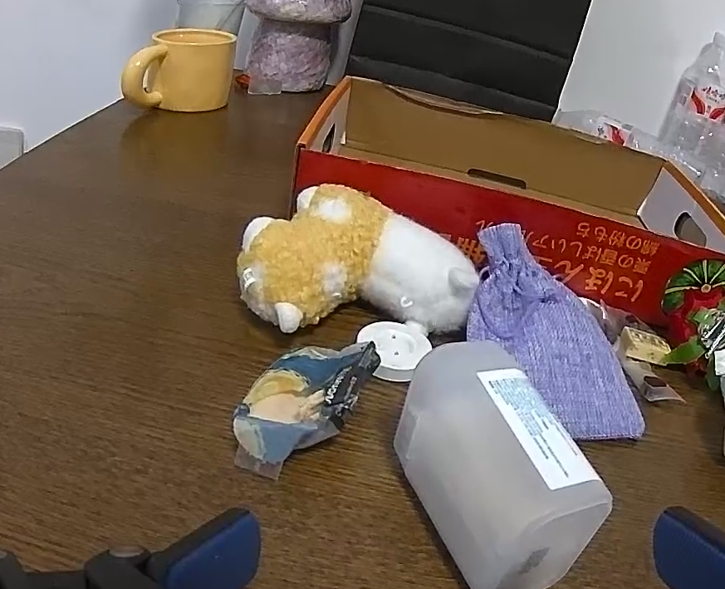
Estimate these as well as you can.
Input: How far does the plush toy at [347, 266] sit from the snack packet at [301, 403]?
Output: around 9.7 cm
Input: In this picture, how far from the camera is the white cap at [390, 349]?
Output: around 31.8 cm
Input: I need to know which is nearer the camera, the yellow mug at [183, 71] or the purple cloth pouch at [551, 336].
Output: the purple cloth pouch
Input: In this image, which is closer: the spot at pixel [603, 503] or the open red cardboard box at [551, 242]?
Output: the spot at pixel [603, 503]
